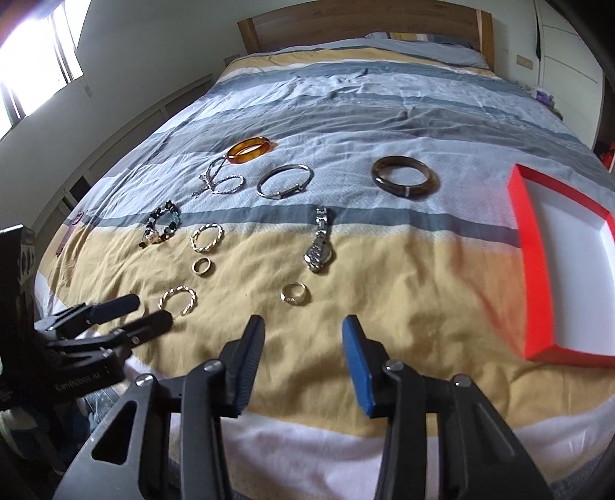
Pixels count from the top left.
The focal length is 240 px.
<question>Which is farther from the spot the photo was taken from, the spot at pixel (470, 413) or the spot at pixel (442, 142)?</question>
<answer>The spot at pixel (442, 142) is further away.</answer>
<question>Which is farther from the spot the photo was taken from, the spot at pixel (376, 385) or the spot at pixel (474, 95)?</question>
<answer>The spot at pixel (474, 95) is further away.</answer>
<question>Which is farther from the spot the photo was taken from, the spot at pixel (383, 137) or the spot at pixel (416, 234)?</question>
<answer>The spot at pixel (383, 137) is further away.</answer>
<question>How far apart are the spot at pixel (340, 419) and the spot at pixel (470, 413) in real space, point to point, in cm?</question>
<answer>Approximately 9.4 cm.</answer>
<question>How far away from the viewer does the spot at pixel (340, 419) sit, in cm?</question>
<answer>Looks like 12.2 cm.</answer>
